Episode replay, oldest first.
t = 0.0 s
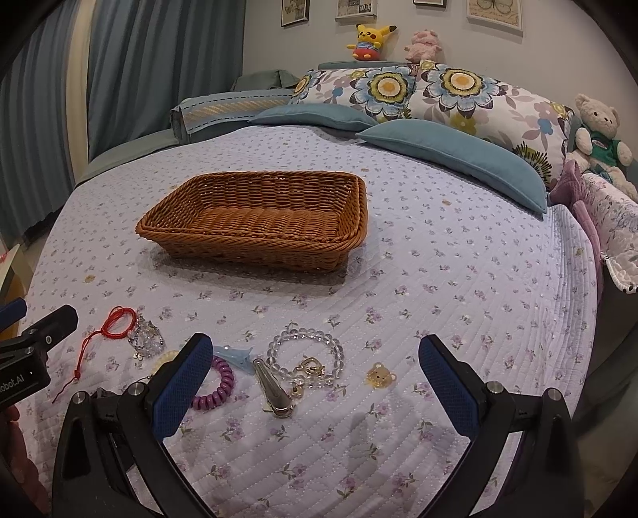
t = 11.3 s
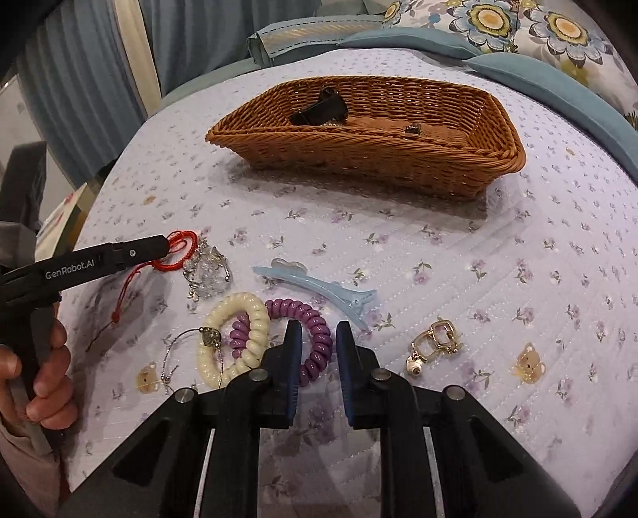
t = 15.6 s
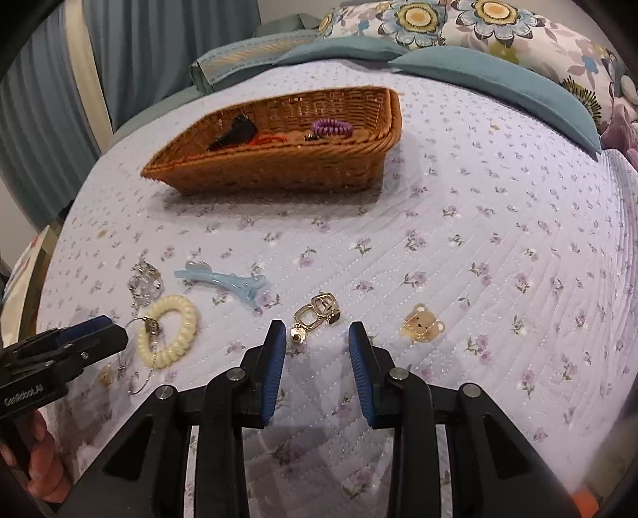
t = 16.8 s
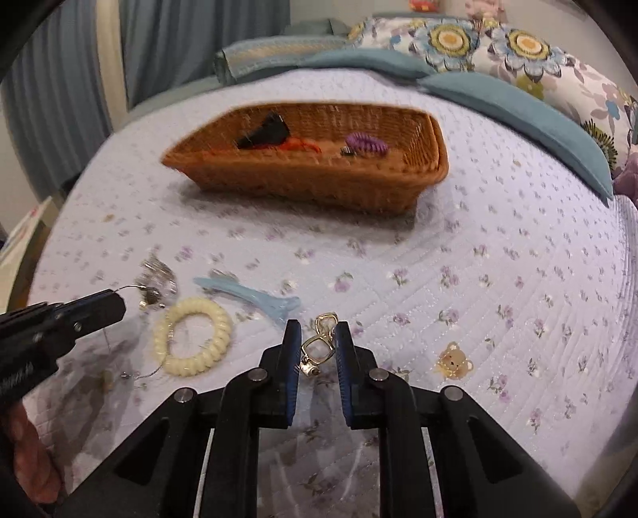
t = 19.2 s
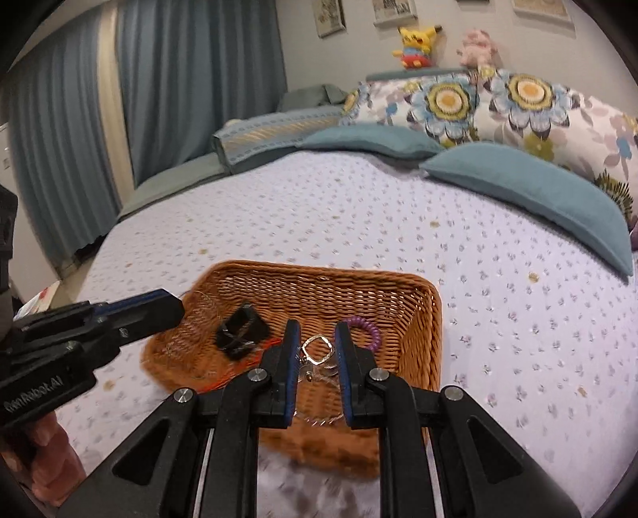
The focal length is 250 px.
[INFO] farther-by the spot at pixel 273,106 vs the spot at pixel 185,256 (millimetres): 1496
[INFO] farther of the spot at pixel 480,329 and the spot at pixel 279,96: spot at pixel 279,96
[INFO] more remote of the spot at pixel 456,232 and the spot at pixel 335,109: spot at pixel 335,109
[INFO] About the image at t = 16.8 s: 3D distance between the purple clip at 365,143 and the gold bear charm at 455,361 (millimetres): 229
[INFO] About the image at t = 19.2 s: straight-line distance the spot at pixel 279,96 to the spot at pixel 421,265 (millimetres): 2315
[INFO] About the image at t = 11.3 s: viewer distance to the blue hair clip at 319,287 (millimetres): 140
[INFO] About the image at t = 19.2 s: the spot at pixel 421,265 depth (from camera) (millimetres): 368
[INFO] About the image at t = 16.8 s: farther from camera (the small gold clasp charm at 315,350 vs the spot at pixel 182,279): spot at pixel 182,279
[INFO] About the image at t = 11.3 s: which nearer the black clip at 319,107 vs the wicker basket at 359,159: wicker basket
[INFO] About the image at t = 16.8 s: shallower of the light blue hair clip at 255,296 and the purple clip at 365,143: light blue hair clip
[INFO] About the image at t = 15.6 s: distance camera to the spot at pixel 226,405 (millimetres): 62
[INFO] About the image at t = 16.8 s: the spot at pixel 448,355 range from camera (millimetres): 120
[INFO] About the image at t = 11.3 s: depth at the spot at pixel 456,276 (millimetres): 132
